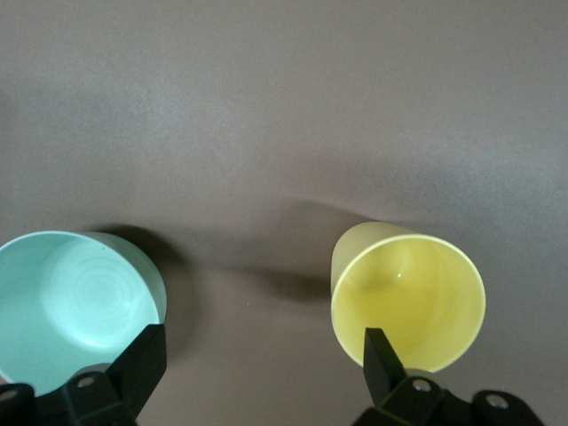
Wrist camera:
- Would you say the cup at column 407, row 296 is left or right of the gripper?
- right
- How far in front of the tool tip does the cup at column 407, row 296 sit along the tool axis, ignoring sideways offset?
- 7.0 centimeters
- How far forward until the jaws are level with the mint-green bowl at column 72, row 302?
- 9.4 centimeters
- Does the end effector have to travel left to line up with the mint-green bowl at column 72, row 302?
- yes
